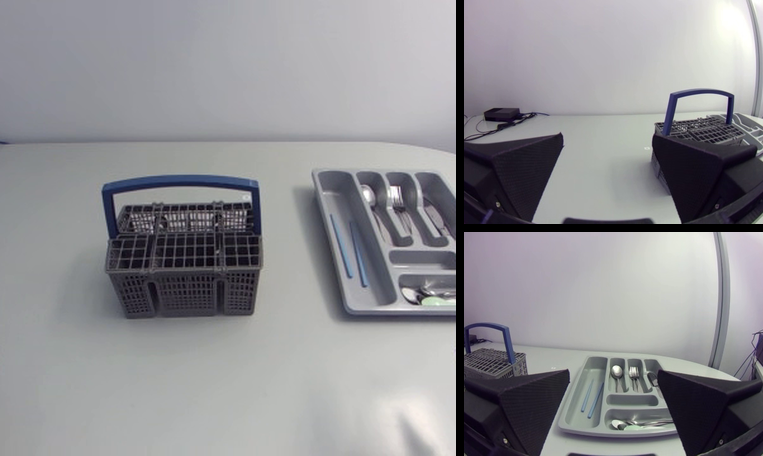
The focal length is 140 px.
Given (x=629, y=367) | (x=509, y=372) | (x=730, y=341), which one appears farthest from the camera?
(x=730, y=341)

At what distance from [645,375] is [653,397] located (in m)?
0.15

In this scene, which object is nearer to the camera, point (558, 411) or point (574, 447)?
point (574, 447)

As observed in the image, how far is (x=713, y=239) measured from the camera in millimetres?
616

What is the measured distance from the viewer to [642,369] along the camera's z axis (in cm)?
51.0

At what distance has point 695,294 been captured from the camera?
73.9 centimetres

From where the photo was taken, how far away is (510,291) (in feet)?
2.31

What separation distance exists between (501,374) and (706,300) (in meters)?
1.06

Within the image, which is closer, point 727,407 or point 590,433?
point 727,407

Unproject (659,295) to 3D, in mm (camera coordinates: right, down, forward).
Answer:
(264, -273, 743)

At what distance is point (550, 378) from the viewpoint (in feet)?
0.24

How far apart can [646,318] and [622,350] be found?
23.2 centimetres

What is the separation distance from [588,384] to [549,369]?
193mm

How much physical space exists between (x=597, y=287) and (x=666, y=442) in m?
0.74

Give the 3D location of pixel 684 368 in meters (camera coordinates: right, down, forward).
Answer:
(0.330, 0.119, 0.601)

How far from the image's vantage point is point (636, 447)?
221 mm

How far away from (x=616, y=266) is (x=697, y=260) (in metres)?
0.54

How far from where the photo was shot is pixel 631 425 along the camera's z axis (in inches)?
11.02

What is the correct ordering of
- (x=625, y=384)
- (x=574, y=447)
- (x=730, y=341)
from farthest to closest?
(x=730, y=341) > (x=625, y=384) > (x=574, y=447)

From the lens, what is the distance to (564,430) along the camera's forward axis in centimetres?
22.6

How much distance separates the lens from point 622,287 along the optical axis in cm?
72.7

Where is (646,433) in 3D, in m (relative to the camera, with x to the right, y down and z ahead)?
(0.061, 0.173, 0.226)

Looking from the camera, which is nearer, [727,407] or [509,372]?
[727,407]
